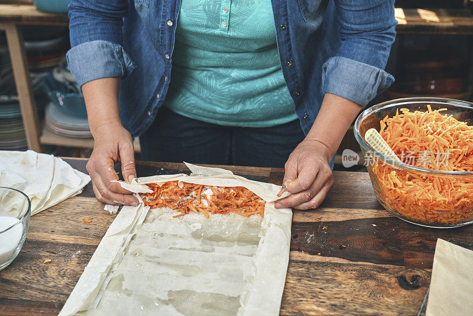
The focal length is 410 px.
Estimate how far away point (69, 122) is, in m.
2.428
